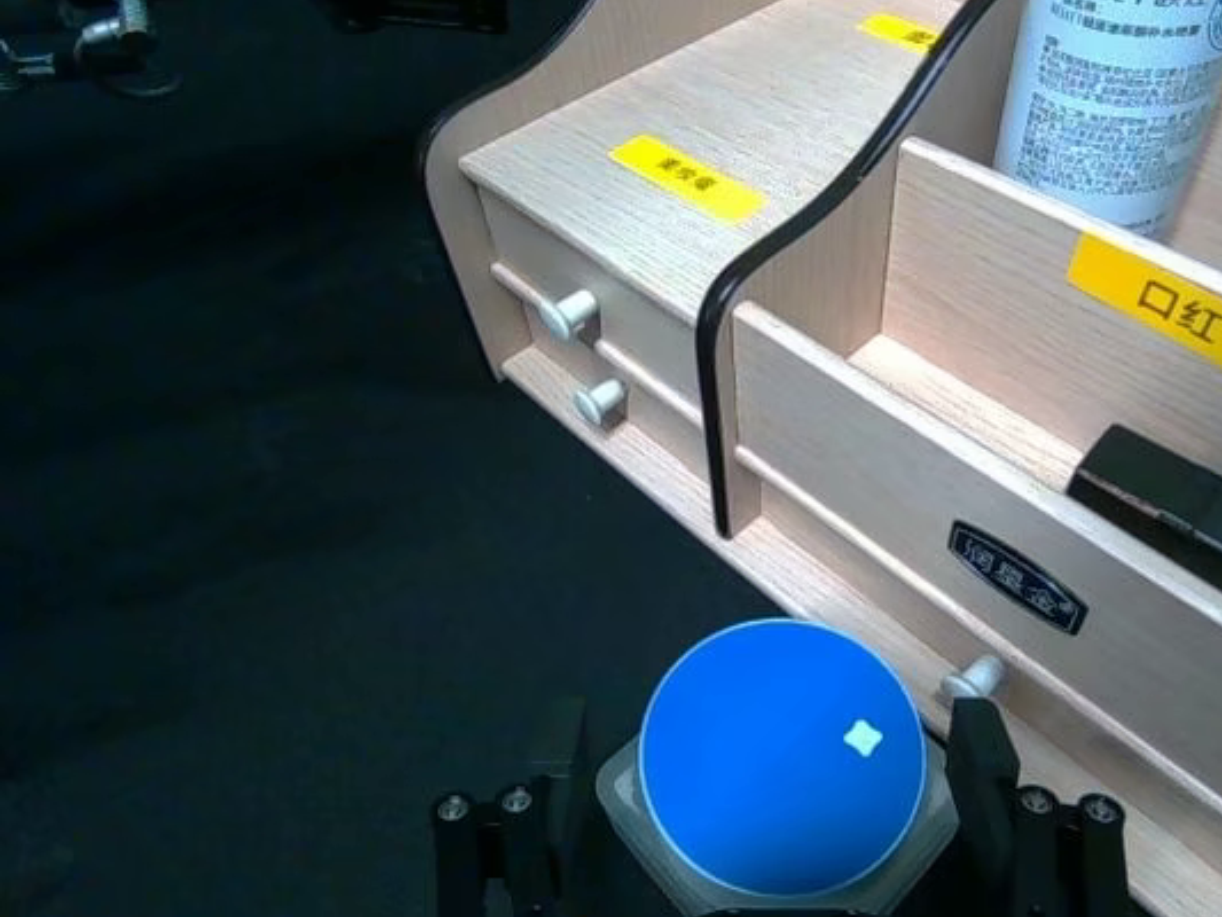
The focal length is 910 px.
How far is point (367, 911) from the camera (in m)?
0.206
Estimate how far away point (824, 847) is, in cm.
15.7
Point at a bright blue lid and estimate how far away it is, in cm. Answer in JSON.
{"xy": [782, 757], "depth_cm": 16.7}
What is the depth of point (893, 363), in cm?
24.8
